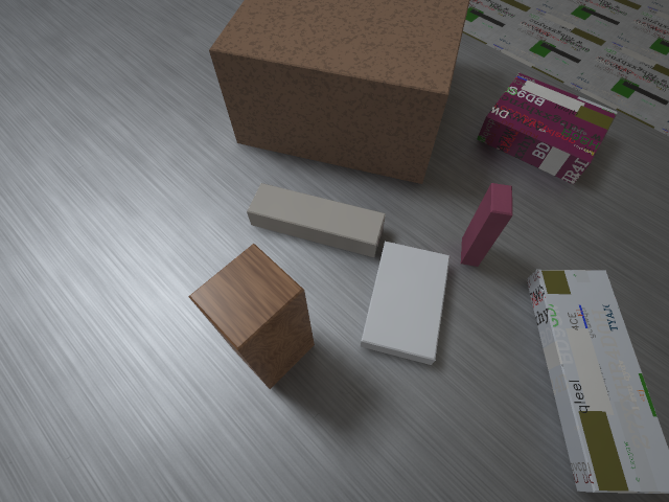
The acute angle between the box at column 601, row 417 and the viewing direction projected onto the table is 2°.
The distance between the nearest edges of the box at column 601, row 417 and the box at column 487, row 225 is 0.03 meters.
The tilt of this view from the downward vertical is 29°.
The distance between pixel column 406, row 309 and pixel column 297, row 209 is 0.10 meters.
